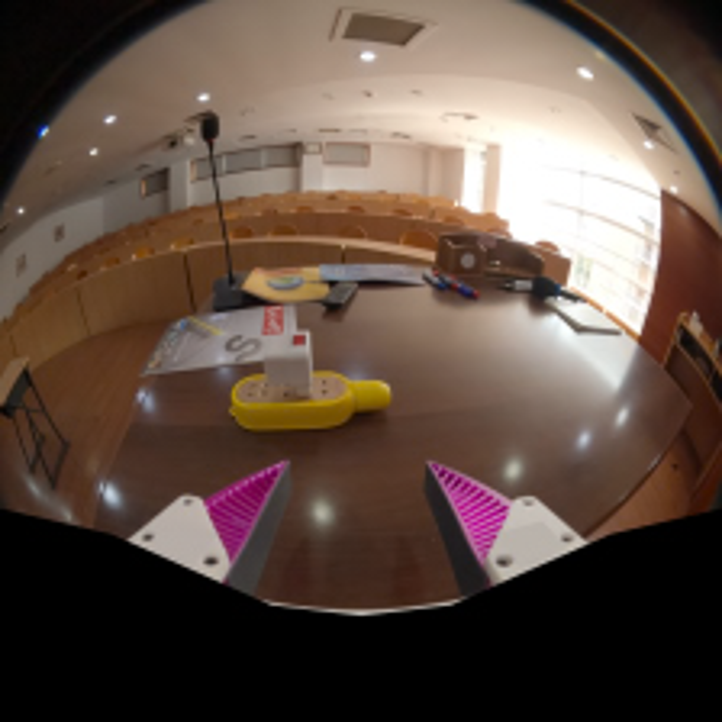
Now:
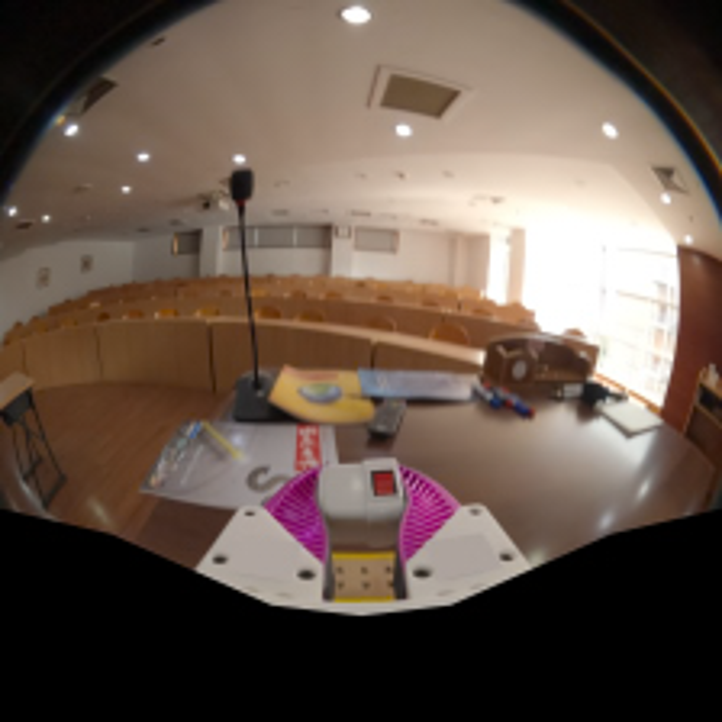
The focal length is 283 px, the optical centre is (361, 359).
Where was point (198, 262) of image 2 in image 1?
[167, 199]
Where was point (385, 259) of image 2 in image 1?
[356, 172]
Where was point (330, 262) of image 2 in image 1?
[300, 179]
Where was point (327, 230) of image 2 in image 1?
[295, 148]
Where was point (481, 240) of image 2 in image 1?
[456, 153]
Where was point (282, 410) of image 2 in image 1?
[253, 296]
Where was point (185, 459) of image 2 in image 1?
[176, 344]
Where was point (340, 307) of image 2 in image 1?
[310, 219]
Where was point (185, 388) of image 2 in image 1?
[167, 318]
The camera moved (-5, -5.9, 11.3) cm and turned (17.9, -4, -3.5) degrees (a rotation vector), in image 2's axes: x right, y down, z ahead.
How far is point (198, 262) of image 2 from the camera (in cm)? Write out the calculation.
In image 1: (167, 199)
Lens distortion: too large to triangulate
Depth by eye ≈ 644.2 cm
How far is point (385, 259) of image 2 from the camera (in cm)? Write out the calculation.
In image 1: (356, 172)
Lens distortion: too large to triangulate
Depth by eye ≈ 703.0 cm
